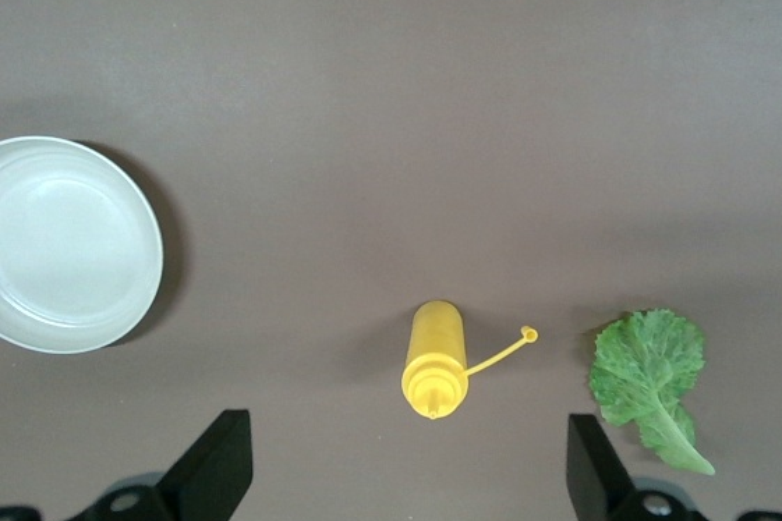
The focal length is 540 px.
**fingertips to the green lettuce leaf, forward component along the gripper's axis only in mm?**
~337 mm

**How long is a straight line from the fingertips to the yellow squeeze bottle in mm?**
~215 mm

**Exercise: find the lateral displacement from the fingertips to the green lettuce leaf. In mm, please.**
203 mm right

